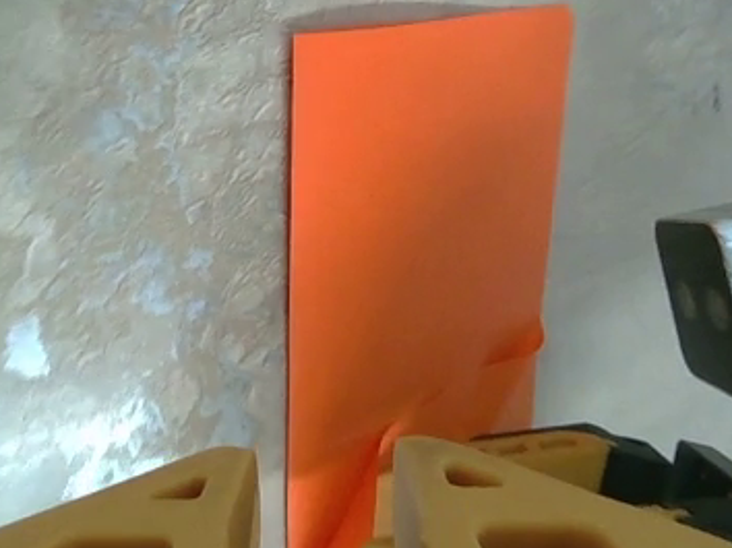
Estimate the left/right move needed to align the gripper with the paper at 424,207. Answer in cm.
right 2.6 centimeters
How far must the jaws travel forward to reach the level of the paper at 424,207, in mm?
about 104 millimeters
